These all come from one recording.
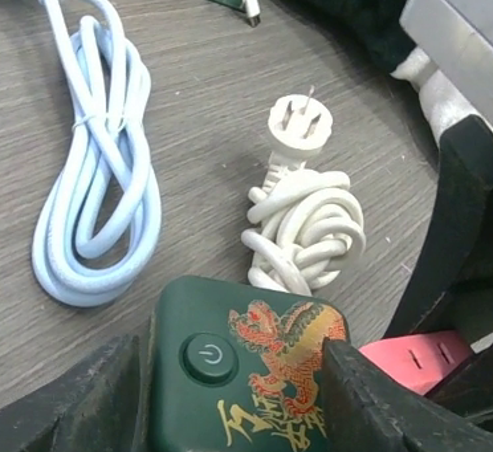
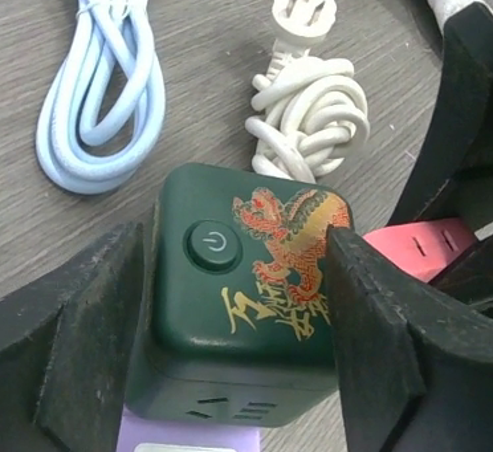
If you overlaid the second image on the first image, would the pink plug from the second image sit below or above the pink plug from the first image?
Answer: Above.
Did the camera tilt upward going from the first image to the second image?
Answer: No.
